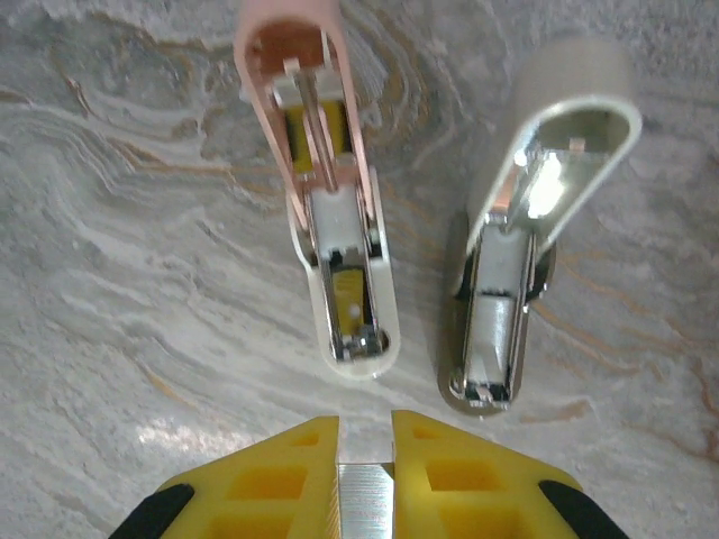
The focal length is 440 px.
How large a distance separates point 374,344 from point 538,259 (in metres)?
0.055

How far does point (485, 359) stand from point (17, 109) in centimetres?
18.1

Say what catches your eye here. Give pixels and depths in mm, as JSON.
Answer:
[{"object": "staples", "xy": [365, 500], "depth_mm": 100}]

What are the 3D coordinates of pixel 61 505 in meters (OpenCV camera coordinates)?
(-0.110, 0.087, 0.159)

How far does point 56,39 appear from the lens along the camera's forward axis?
15.1 cm

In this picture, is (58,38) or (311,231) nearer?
(311,231)

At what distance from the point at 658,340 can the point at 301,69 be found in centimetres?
14.2

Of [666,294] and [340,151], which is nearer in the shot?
[340,151]

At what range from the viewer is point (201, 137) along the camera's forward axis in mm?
150

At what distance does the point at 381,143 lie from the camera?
0.148 metres

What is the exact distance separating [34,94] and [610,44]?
17.7cm

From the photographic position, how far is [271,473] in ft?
0.233

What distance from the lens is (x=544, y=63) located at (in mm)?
81

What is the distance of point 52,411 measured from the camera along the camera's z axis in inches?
6.21

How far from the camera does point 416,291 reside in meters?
0.149

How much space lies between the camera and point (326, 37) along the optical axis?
8.3 cm

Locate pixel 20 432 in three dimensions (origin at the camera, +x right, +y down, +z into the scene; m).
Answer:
(-0.124, 0.060, 0.159)
